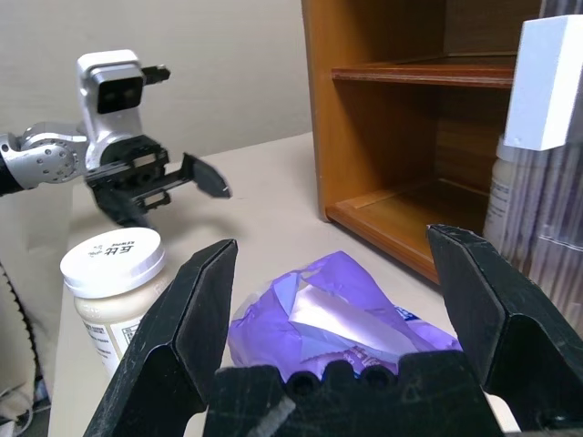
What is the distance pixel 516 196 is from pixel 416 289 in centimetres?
10.2

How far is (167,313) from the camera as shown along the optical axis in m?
0.07

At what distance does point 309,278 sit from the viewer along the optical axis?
0.20 meters

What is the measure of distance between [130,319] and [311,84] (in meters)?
0.26

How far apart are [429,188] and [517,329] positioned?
392mm

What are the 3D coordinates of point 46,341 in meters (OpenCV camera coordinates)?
(-0.711, 0.370, 1.042)

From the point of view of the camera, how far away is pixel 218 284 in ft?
0.30

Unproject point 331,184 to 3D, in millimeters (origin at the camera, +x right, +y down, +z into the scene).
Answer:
(46, -35, 387)

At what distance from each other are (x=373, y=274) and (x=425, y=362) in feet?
0.81

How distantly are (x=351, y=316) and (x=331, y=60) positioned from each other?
0.26 metres

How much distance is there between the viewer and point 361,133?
0.38 metres

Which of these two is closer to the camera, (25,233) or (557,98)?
(557,98)

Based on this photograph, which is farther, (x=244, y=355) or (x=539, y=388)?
(x=244, y=355)

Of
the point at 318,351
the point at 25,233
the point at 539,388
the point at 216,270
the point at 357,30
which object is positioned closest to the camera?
the point at 539,388

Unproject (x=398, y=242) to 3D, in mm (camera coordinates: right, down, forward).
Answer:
(96, 23, 312)

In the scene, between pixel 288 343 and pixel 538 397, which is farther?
pixel 288 343

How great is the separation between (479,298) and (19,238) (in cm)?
111.5

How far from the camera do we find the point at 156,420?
0.212 feet

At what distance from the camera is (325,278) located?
19.7 centimetres

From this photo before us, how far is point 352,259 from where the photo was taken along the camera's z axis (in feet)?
0.73

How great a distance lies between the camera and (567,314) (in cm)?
20.3

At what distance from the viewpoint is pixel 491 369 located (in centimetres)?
7.1

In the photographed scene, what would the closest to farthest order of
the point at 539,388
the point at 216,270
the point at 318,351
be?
1. the point at 539,388
2. the point at 216,270
3. the point at 318,351
